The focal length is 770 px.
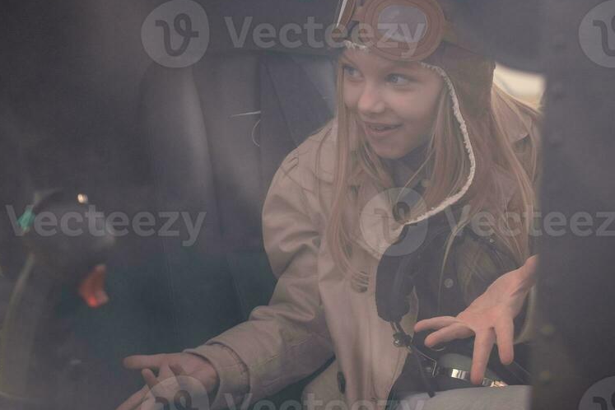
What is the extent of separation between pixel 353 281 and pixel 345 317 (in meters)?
0.07

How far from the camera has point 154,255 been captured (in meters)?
1.37

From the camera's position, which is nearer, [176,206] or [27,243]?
[27,243]

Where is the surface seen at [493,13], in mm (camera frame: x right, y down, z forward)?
(309, -319, 1358)

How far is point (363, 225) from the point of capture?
138 cm

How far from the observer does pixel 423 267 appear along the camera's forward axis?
135 centimetres

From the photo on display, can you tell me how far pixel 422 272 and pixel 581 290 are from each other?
29 cm

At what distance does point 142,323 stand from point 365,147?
1.65 feet

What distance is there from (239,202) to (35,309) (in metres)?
0.44

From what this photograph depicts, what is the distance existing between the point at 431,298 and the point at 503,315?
125 mm

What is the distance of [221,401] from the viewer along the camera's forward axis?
135 cm

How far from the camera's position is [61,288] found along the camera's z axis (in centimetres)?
108

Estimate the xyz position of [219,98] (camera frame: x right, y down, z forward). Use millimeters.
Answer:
(-164, -196, 1431)

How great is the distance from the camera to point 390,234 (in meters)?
1.36

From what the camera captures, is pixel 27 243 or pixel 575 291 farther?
pixel 575 291

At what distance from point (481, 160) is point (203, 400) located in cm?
64

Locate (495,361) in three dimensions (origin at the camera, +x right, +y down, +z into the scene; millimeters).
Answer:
(320, 270, 1356)

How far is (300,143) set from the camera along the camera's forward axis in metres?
1.41

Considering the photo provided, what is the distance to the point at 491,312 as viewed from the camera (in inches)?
53.4

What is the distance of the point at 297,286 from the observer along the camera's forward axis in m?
1.38
